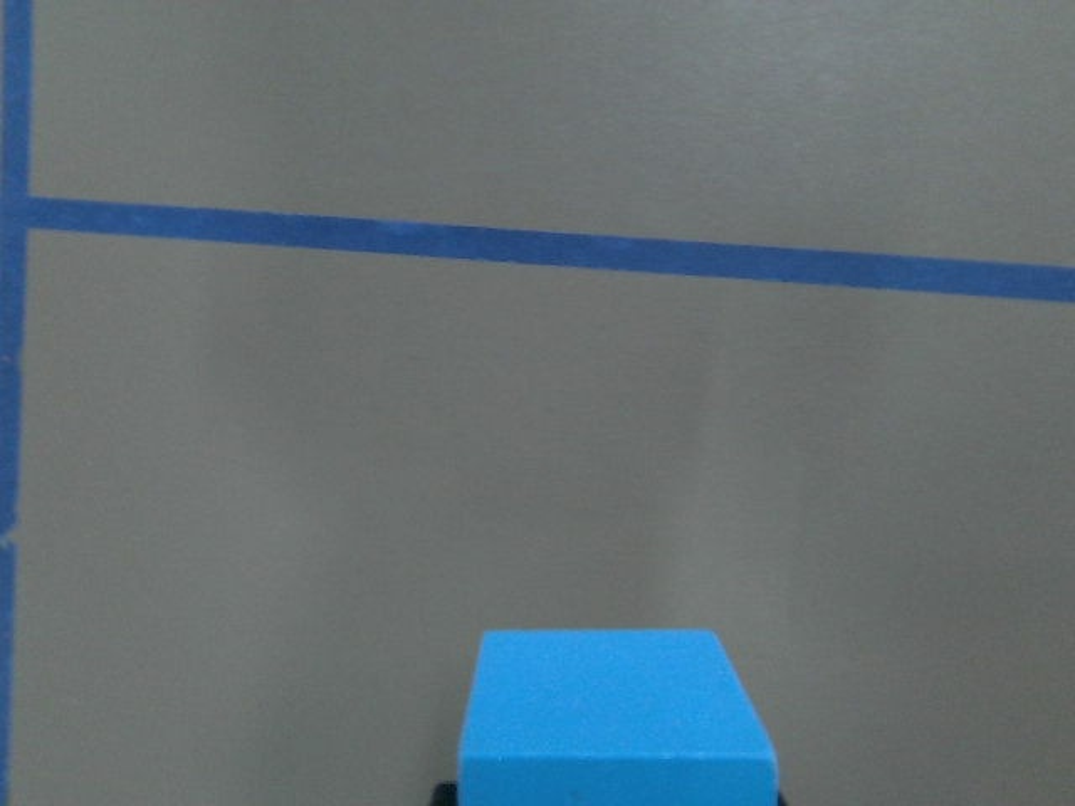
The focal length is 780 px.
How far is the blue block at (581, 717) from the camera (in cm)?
12.8
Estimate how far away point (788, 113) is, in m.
0.224
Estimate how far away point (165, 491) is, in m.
0.243
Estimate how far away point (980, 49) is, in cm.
22.0
